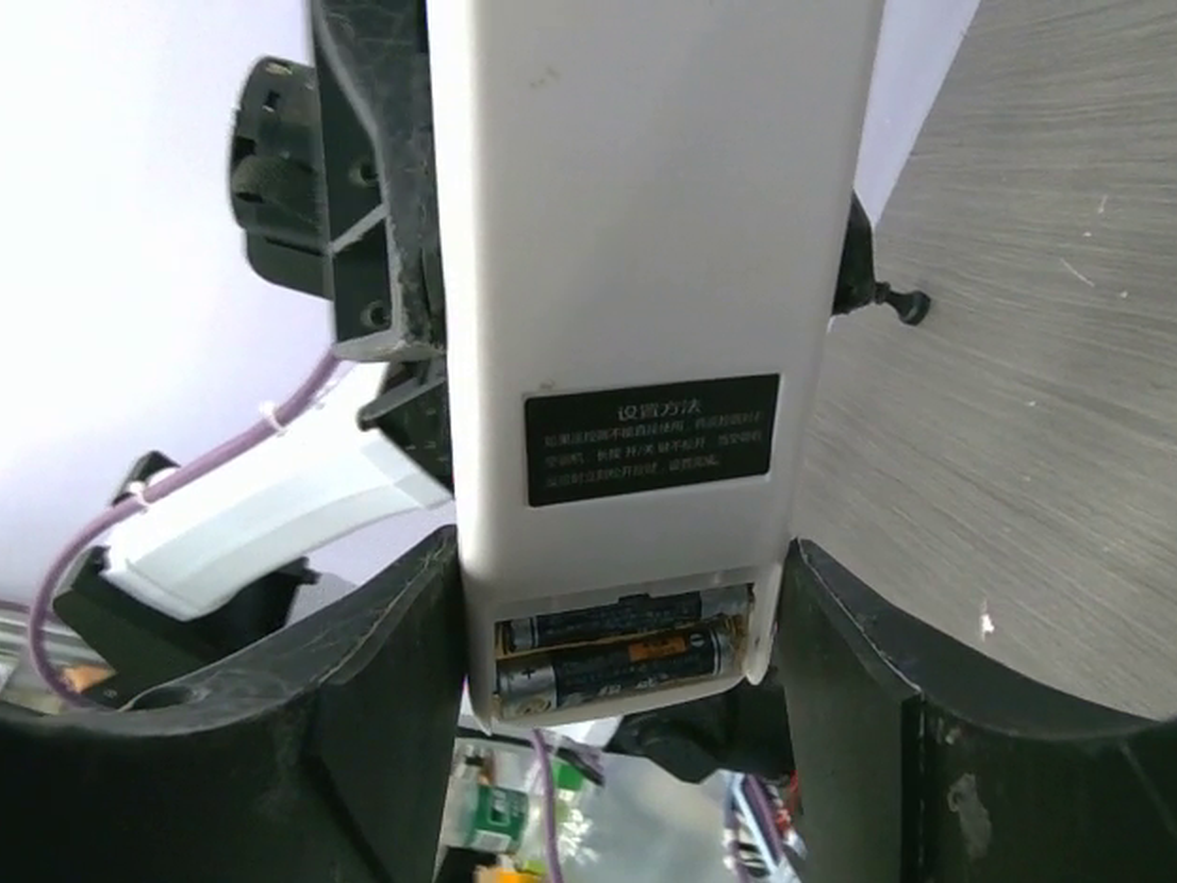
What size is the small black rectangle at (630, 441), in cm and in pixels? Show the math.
True size ≈ 3.5 cm
Endpoints: (527, 452), (771, 428)
Size in the image = √((771 − 527)² + (452 − 428)²) = 245 px
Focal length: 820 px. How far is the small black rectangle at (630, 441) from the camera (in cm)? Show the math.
Depth = focal length × true size / size in the image = 820 × 3.5 / 245 = 11.7 cm
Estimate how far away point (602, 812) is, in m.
0.83
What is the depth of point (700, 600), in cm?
13.0
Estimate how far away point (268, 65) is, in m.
0.25
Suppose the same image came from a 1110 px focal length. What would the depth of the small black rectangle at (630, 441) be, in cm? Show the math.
Depth = focal length × true size / size in the image = 1110 × 3.5 / 245 = 15.9 cm
